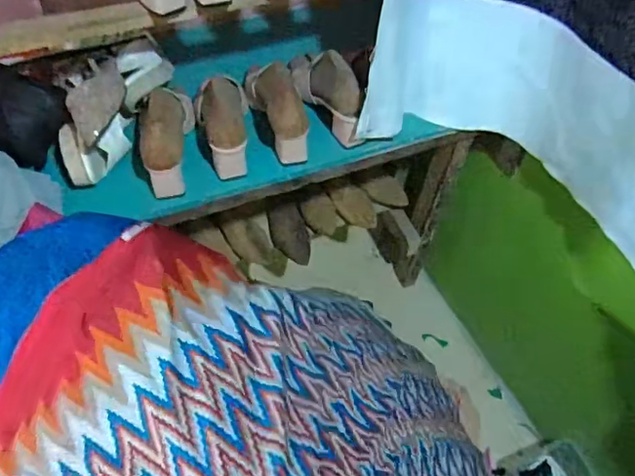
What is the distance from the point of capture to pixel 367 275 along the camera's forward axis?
151.5cm

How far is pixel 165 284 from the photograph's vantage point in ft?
2.336

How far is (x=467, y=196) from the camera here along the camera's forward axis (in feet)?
4.041

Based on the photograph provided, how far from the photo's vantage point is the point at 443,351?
4.645ft

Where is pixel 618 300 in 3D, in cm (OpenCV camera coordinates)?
(49.7, 10.2, 97.3)

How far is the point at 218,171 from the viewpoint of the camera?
86.4cm

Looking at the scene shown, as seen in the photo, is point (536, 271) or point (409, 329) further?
point (409, 329)

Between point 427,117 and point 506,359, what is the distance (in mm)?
612

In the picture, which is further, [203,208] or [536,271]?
[536,271]

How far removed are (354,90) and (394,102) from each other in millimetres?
71

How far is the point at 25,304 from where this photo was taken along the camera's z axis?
2.451 ft

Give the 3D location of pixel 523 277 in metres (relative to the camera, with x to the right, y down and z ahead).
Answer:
(0.411, 0.076, 1.169)

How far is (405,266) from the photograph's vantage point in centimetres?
146.1

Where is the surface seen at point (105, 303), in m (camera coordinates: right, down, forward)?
(-0.263, 0.080, 0.712)

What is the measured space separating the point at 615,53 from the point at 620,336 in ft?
1.575

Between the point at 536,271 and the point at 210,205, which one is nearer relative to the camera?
the point at 210,205

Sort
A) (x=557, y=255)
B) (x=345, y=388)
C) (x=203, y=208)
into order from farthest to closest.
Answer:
(x=557, y=255)
(x=203, y=208)
(x=345, y=388)

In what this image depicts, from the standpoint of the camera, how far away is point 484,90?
0.937 metres

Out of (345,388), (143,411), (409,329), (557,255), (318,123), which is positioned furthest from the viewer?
(409,329)

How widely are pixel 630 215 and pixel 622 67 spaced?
208mm

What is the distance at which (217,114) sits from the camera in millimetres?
821

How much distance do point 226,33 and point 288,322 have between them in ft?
2.141

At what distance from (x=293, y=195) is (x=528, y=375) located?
2.054 feet
